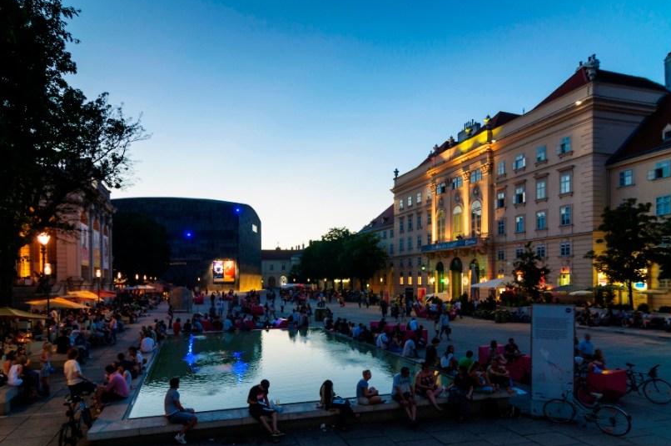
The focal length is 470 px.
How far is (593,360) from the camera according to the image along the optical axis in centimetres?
1323

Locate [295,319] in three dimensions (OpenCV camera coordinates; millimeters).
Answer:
(-2592, 6190, 29981)

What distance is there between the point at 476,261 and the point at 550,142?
14.3m

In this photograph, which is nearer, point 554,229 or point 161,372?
point 161,372

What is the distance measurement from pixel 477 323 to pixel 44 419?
1046 inches

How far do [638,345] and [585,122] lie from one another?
868 inches

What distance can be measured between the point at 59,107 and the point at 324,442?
1451 cm

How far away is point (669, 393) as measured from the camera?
1187 centimetres

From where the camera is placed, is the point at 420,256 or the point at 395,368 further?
the point at 420,256

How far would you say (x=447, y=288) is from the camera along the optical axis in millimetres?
54630

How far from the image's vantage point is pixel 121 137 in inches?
946

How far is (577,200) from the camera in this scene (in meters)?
38.6

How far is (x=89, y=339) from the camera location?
20.8 meters

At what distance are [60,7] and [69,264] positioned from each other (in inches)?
1137

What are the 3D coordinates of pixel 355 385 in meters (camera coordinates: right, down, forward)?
(0.59, 4.98, 14.40)

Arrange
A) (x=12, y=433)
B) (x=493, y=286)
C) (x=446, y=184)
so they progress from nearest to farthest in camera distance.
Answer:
(x=12, y=433)
(x=493, y=286)
(x=446, y=184)

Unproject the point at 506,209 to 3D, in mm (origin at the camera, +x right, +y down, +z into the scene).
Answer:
(16686, -1273, 46817)

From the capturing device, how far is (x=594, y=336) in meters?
24.7

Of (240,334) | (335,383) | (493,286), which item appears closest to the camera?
(335,383)

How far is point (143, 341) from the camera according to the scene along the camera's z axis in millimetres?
18440

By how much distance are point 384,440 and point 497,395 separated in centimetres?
321

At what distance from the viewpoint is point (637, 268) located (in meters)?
30.0

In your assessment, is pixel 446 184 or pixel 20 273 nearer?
pixel 20 273
